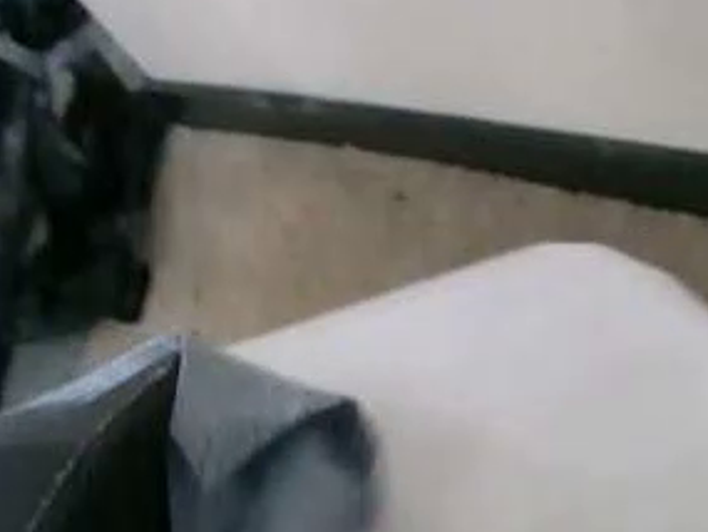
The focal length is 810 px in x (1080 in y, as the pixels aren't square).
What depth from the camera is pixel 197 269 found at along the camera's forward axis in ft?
2.707

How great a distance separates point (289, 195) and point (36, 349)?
32.7 centimetres

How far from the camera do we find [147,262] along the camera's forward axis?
0.870m

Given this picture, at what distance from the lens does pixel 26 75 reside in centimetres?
110.1

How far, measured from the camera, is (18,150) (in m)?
0.894

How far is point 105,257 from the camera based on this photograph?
2.789ft

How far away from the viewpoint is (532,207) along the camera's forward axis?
640 mm

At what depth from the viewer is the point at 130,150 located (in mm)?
922

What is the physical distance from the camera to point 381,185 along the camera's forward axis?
0.739 metres

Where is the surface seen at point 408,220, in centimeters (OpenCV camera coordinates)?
(4.9, -2.9, 70.9)

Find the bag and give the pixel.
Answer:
[262,481]

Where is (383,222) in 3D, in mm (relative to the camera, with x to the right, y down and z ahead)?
(28, -28, 723)
